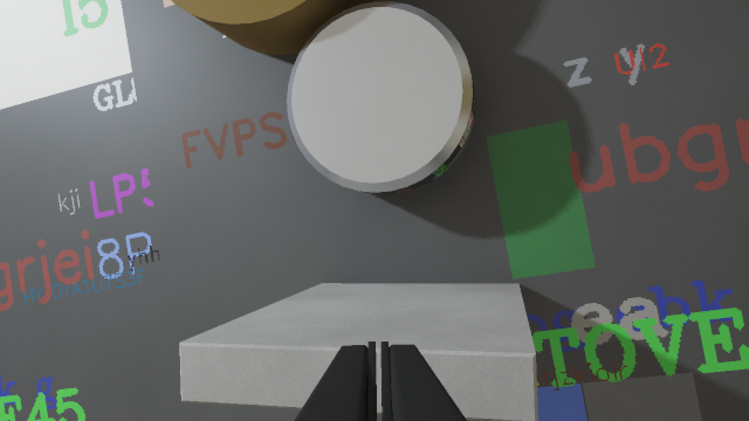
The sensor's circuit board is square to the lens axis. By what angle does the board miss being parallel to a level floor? 14°
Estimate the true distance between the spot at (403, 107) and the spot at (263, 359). 12.6 cm
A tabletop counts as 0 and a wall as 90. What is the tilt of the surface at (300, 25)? 90°
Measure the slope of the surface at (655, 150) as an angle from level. 0°
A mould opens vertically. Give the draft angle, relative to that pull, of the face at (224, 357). 90°
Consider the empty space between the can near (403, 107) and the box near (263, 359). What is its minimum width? 4.4 cm
